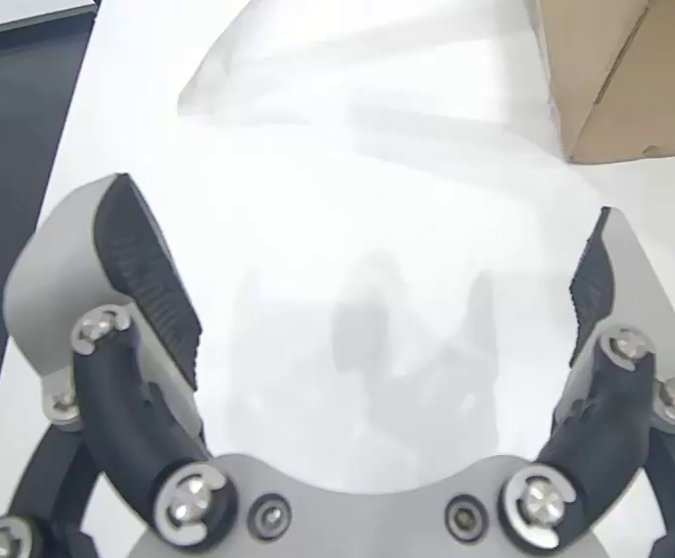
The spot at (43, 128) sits 57.6 cm from the camera.
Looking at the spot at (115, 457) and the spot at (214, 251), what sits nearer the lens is the spot at (115, 457).
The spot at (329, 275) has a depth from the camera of 23.8 cm.
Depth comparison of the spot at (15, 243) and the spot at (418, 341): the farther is the spot at (15, 243).
